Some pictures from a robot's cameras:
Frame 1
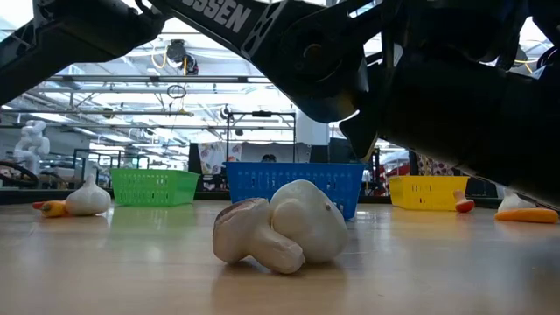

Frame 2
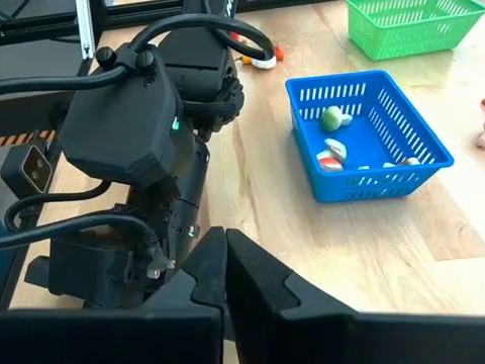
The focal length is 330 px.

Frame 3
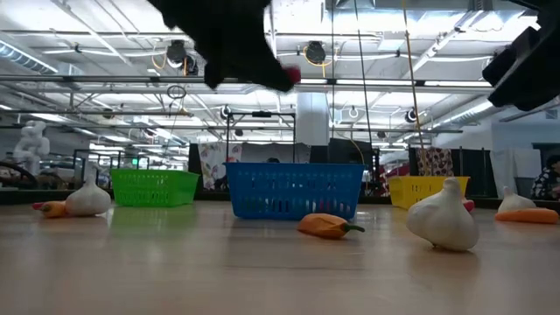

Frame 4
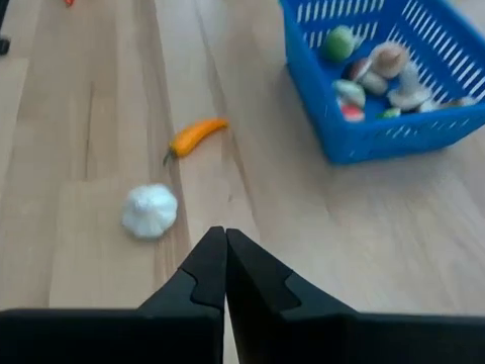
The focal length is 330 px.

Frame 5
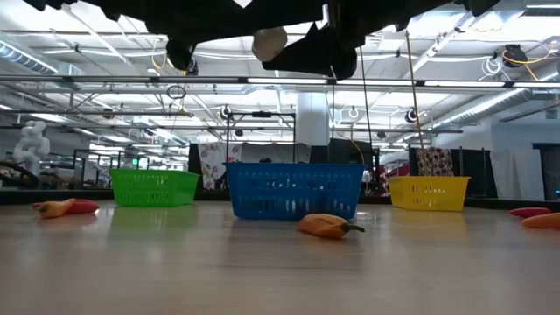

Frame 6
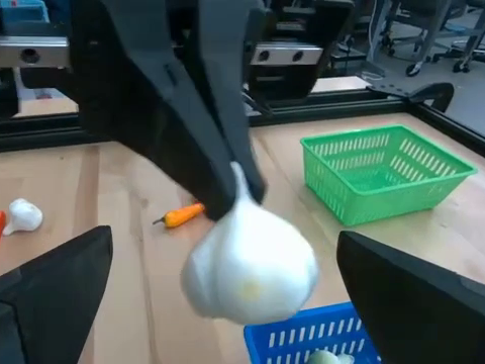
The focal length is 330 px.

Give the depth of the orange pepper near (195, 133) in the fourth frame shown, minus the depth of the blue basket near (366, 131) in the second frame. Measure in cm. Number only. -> -13.0
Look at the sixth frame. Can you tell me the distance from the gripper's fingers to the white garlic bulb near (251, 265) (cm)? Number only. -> 3.1
